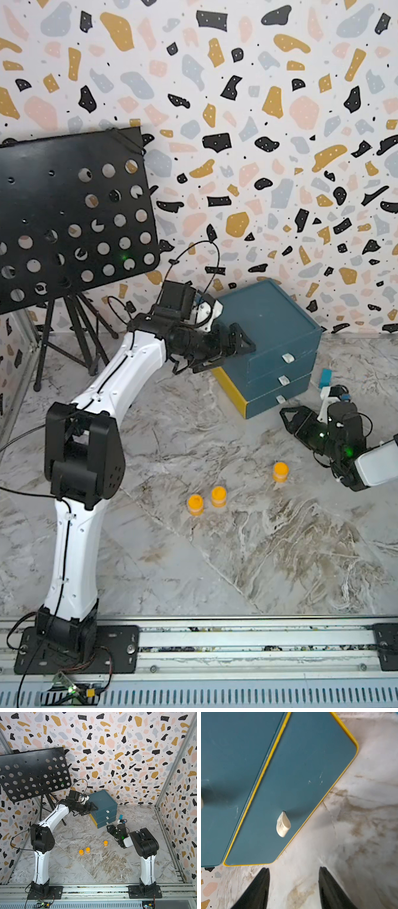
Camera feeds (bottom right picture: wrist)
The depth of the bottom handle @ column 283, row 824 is 10.8 centimeters.
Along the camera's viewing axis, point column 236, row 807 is 9.4 centimeters out.
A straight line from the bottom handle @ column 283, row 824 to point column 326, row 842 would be 4.8 centimeters long.
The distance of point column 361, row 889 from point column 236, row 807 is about 11.7 centimeters.
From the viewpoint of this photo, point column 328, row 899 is 7.2 centimeters away.
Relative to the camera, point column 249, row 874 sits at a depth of 26.1 centimeters.
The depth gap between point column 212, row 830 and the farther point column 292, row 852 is 5.6 centimeters.
